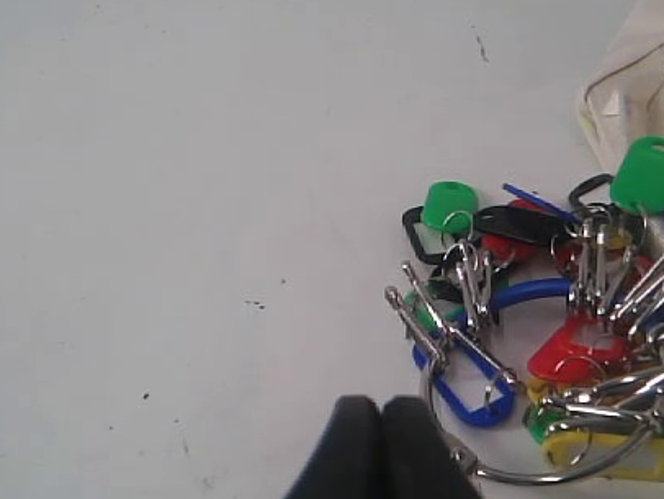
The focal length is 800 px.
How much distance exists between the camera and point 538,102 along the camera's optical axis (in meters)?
0.421

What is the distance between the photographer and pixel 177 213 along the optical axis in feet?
1.226

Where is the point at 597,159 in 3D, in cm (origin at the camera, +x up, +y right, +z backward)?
(4.3, 12.7, -38.0)

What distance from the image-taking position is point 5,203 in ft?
1.275

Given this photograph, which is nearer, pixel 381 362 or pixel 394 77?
pixel 381 362

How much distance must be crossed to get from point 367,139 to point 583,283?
15.3cm

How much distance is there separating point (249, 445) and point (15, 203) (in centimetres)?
18.6

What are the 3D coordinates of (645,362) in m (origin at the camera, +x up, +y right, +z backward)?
(-0.038, 0.104, -0.265)

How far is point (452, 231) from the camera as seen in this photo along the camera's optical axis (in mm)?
333

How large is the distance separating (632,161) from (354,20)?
243 millimetres

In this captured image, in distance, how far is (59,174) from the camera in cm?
40.4

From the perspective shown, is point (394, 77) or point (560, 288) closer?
point (560, 288)

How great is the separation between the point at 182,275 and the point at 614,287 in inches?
6.83

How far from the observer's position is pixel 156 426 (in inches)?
11.27

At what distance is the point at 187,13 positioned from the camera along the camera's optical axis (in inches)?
20.58

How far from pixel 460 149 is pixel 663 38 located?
0.109m

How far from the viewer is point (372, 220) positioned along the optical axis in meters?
0.360

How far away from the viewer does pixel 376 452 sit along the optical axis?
97 mm

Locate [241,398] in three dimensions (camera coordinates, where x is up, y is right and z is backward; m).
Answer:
(-0.053, -0.032, -0.292)

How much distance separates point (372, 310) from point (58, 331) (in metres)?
0.124
